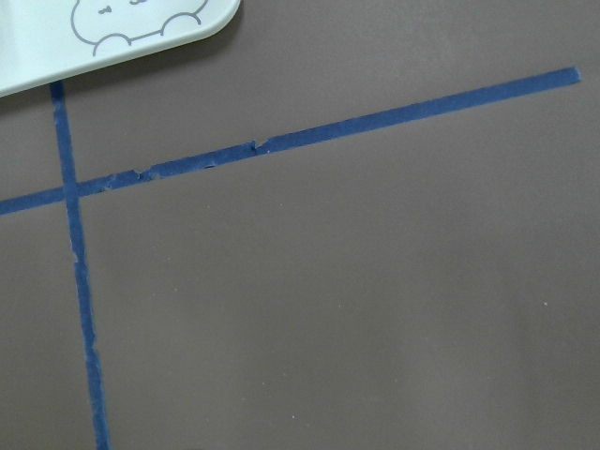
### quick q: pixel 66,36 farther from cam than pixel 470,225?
yes

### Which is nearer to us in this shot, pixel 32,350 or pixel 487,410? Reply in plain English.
Of the two, pixel 32,350 and pixel 487,410, the one nearest the camera is pixel 487,410.

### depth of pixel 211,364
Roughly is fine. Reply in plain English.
The camera is separated from pixel 211,364 by 11 in.

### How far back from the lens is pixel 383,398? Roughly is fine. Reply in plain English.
Pixel 383,398 lies at roughly 10 in from the camera.

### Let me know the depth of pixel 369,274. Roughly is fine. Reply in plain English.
Measured from the camera, pixel 369,274 is 10 in away.

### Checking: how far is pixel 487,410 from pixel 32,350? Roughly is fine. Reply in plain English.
Between pixel 487,410 and pixel 32,350, the distance is 11 in.

